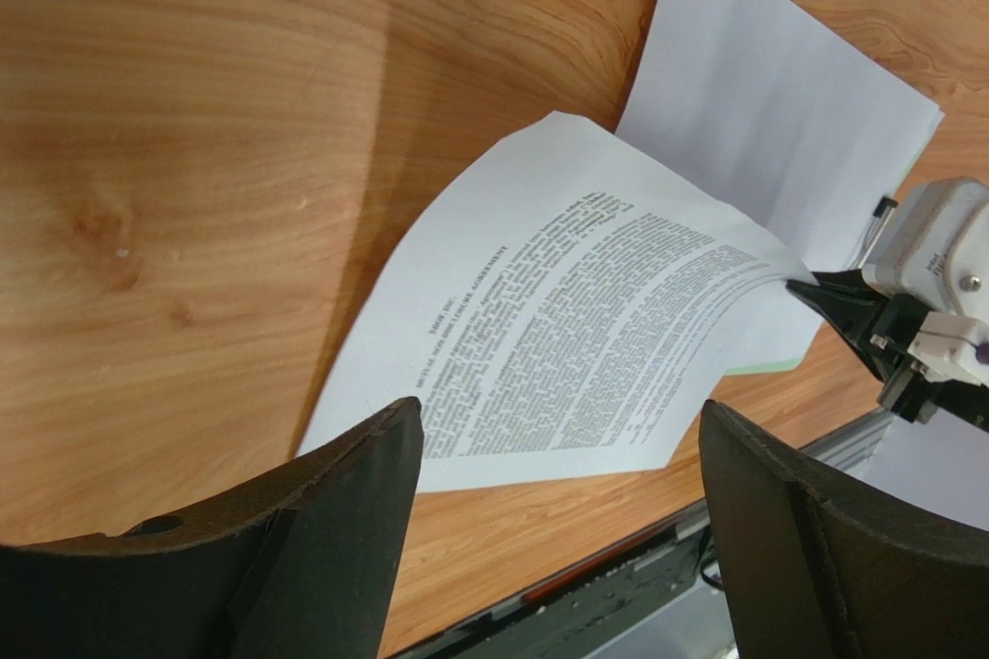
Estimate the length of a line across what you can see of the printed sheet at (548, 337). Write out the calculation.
Actual size: about 20.1 cm
Edge pixels: (441, 491), (667, 169)
Size in the image = sqrt((667 - 441)^2 + (491 - 169)^2) = 393 px
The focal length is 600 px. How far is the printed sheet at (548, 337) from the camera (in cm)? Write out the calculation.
Depth = focal length * actual size / size in the image = 600 * 20.1 / 393 = 30.7 cm
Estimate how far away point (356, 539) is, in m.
0.099
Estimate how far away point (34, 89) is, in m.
0.144
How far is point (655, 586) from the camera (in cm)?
58.4
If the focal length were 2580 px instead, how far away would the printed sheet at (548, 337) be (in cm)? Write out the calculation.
Depth = focal length * actual size / size in the image = 2580 * 20.1 / 393 = 132.0 cm
